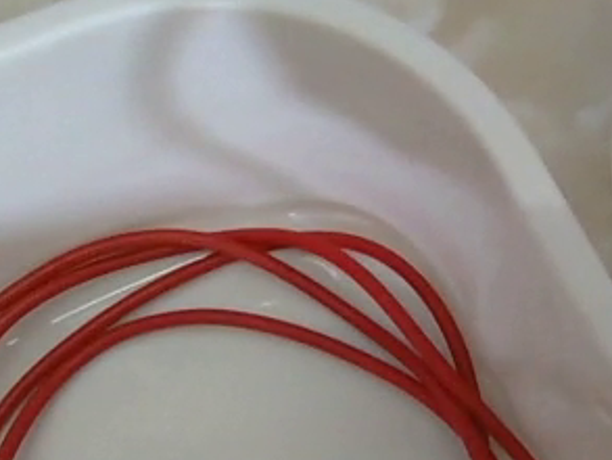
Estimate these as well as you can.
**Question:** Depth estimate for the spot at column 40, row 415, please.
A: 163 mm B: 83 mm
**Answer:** A: 163 mm

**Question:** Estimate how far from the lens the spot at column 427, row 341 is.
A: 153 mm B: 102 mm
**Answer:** A: 153 mm

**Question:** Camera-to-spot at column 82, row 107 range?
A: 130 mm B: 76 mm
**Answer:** A: 130 mm

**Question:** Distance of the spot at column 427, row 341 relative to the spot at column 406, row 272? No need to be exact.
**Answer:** 14 mm

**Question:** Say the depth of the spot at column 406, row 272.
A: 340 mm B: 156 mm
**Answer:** B: 156 mm

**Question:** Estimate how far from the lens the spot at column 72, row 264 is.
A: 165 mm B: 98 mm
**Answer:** A: 165 mm

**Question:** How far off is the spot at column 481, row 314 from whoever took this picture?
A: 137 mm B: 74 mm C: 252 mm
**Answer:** A: 137 mm

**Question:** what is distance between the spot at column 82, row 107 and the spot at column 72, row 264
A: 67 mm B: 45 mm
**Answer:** B: 45 mm

